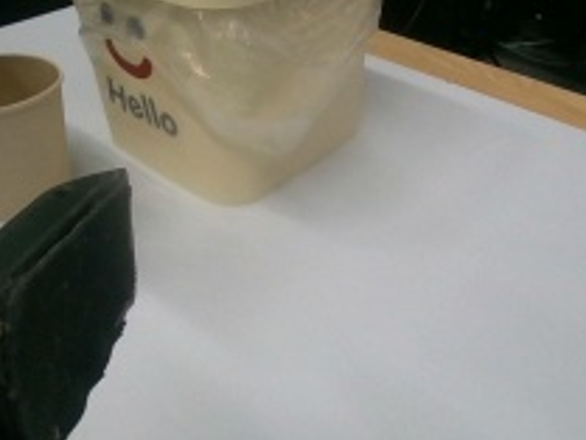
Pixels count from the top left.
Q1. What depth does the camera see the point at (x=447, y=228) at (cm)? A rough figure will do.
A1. It's 36 centimetres away.

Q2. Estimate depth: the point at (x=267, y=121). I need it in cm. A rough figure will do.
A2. Close to 35 centimetres.

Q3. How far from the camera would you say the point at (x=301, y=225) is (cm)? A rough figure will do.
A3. 37 centimetres.

